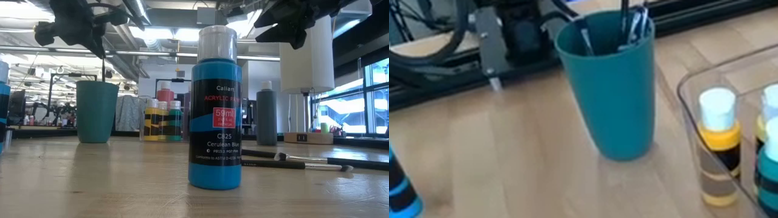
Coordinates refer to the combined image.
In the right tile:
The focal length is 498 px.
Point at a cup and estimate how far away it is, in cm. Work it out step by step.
Position in the image: (609, 89)
Edge pixels: (604, 11), (607, 157)
Span in pixels = √((607 - 604)² + (157 - 11)²) = 146 px
True span ≈ 13.4 cm
Depth = focal length × true span / span in pixels = 498 × 13.4 / 146 = 45.7 cm
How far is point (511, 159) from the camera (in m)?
0.507
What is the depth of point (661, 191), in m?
0.449
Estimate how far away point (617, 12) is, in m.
0.446
